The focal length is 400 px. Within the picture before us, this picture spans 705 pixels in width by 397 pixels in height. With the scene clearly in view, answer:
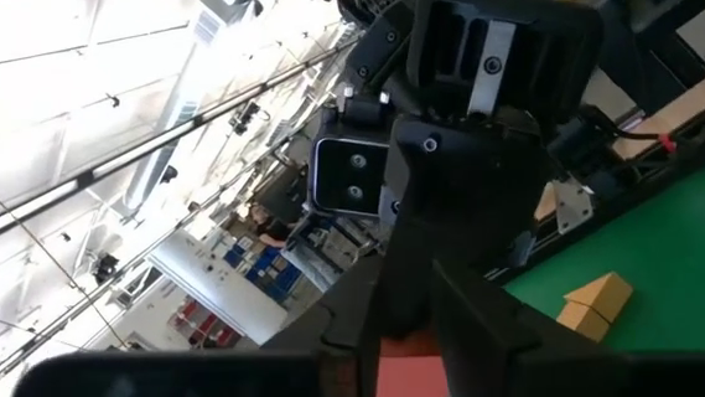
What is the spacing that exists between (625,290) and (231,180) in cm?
526.5

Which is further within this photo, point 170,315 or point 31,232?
point 170,315

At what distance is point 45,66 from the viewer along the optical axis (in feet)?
9.421

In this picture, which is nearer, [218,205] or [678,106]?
[678,106]

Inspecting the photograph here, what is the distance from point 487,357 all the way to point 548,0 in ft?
0.367

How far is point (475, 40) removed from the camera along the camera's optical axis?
14.5cm

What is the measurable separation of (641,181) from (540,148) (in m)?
0.416

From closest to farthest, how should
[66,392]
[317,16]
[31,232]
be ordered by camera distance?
[66,392] → [31,232] → [317,16]

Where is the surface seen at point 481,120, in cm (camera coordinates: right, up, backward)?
(4.8, 2.9, -14.6)

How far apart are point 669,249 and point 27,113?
376.1 centimetres

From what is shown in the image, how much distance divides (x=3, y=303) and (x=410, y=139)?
16.510 ft

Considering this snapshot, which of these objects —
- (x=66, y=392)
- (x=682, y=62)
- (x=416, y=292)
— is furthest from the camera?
(x=682, y=62)

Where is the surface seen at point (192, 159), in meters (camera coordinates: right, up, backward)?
(-2.026, 0.497, -5.189)

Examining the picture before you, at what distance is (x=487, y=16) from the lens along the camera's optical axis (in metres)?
0.132

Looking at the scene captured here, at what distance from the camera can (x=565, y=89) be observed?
0.445 ft

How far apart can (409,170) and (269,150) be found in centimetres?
536.3

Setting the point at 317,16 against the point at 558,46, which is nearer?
the point at 558,46

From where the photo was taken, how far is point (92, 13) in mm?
2917

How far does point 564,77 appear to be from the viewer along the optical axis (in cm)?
13.5

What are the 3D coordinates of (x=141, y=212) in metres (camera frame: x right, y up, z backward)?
(-2.556, -0.173, -4.981)

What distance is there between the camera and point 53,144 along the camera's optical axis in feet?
10.915

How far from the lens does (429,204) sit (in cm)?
13.8

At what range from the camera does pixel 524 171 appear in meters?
0.133
